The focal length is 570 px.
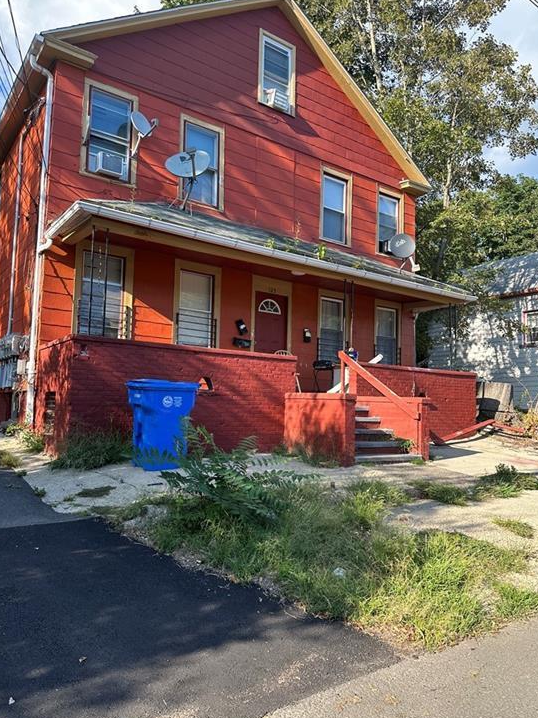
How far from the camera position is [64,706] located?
240 cm

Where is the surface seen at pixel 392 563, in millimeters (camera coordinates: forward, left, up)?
(3985, -862, -1428)

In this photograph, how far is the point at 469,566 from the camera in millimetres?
4147

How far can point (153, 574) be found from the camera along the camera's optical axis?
394 centimetres

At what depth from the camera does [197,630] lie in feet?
10.5

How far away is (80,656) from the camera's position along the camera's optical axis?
9.22 feet

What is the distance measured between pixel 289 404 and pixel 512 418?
6634 mm

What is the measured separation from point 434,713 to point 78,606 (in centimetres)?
206

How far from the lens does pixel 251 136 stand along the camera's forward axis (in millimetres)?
12579

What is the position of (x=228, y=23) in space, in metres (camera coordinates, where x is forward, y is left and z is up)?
(12.52, 0.88, 7.32)

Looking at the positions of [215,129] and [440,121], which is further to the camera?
[440,121]

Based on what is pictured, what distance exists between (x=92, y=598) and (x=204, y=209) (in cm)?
926

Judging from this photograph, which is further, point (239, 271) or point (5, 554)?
point (239, 271)

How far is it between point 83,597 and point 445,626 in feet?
7.12

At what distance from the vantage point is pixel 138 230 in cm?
913

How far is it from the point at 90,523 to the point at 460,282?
1437 centimetres

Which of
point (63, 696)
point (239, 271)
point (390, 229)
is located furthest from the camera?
point (390, 229)

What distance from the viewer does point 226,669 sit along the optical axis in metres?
2.80

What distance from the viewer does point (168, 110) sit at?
11.4m

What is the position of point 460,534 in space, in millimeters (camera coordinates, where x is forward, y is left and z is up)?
(5012, -1678, -1539)

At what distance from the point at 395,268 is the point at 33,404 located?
909 cm

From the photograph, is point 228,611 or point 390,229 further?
point 390,229

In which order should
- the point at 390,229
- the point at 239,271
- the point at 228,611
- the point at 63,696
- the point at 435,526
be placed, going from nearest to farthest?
the point at 63,696 → the point at 228,611 → the point at 435,526 → the point at 239,271 → the point at 390,229
